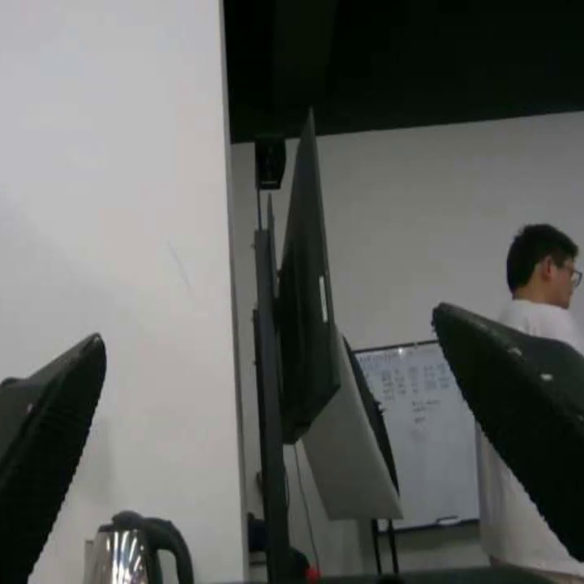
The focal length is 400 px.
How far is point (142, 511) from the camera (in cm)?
86.4
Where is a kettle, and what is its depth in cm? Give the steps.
Position in the image: (127, 544)
Endpoints: (91, 547), (186, 547)
Apparent size = 186 − 91 = 95 px
Actual size ≈ 17.6 cm
Distance = focal length × actual size ÷ apparent size = 400 × 17.6 ÷ 95 = 74.1 cm
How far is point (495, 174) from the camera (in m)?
3.40
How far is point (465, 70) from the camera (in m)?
3.58
